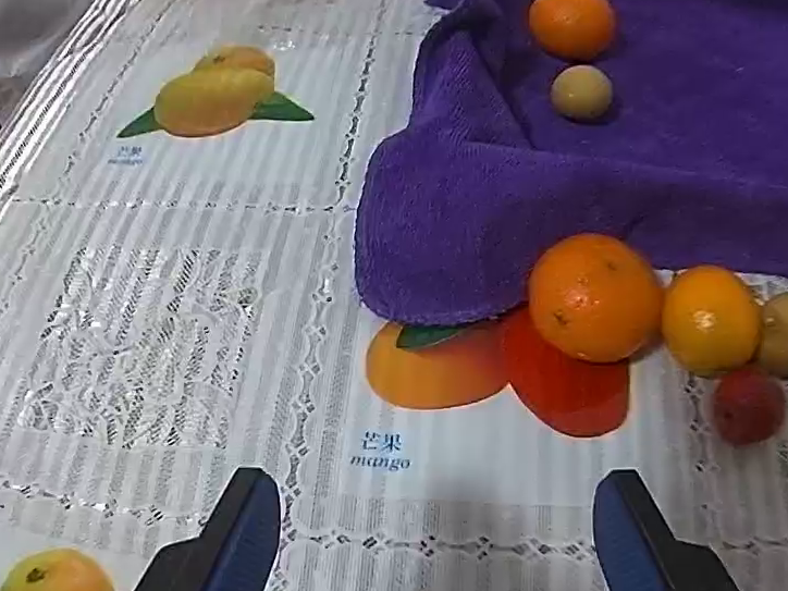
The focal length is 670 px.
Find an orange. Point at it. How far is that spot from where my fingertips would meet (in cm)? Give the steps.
Where the fingertips would meet: at (436, 488), depth ~ 13.1 cm
Orange: at (595, 300), depth ~ 19.0 cm
Forward = object depth - fingertip depth = 19.0 - 13.1 = 5.9 cm
Right of the fingertips ~ 4.6 cm
Down from the fingertips ~ -3.8 cm
Straight-line distance = sqrt(forward**2 + right**2 + down**2) = sqrt(5.9**2 + 4.6**2 + (-3.8)**2) = 8.4 cm
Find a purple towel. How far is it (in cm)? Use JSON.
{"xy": [771, 134], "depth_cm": 27.2}
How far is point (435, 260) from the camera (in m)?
0.21
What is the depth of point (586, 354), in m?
0.20
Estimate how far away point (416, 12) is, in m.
0.32
